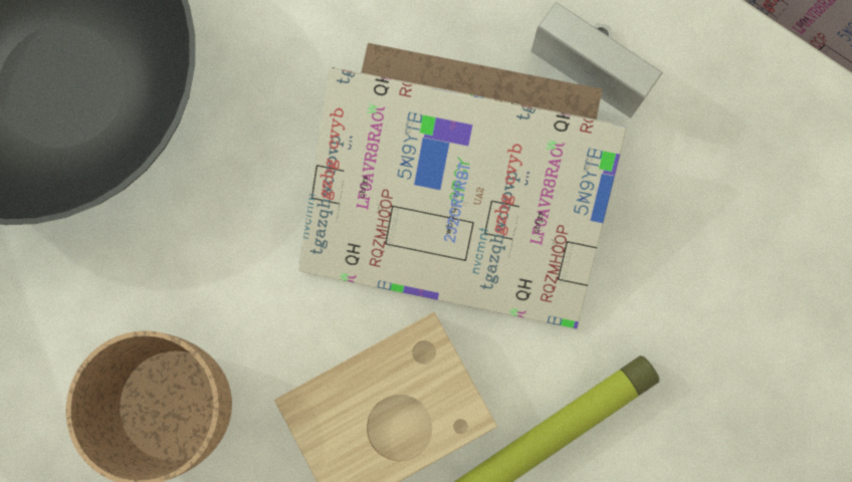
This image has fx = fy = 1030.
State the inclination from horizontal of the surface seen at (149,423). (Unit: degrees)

0

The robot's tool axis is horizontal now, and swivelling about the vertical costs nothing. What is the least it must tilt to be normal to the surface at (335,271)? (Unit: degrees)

64

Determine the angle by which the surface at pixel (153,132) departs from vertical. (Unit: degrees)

43

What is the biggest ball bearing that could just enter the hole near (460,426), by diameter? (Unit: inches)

0.3

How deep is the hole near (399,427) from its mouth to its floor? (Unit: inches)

0.4

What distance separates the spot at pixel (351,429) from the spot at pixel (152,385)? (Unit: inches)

4.3

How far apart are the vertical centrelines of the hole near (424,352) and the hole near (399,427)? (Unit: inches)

1.6

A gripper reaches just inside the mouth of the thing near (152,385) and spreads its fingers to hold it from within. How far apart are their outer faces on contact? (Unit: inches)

2.6

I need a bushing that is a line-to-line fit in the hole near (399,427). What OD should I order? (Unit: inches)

1.3

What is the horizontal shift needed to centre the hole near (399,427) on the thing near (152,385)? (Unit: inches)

4.7

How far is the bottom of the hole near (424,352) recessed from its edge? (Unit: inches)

0.2

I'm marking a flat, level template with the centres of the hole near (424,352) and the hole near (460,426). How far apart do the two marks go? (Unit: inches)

1.6

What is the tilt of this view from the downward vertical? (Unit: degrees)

8

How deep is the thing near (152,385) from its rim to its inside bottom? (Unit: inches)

2.3

